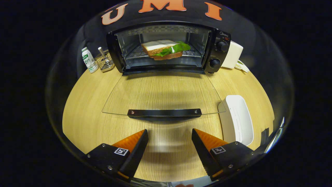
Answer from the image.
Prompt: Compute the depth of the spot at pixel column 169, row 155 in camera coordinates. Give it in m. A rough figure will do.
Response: The spot at pixel column 169, row 155 sits about 0.12 m away.

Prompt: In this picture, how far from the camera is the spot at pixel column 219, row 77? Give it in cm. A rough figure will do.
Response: Depth: 27 cm.

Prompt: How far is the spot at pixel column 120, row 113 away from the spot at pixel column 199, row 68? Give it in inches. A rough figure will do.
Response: About 10 in, straight-line.

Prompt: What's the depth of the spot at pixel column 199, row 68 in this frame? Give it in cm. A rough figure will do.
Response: 22 cm.

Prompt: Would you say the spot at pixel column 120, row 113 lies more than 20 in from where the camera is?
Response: nope

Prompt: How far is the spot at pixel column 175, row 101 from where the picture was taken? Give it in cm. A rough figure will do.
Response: Around 20 cm.

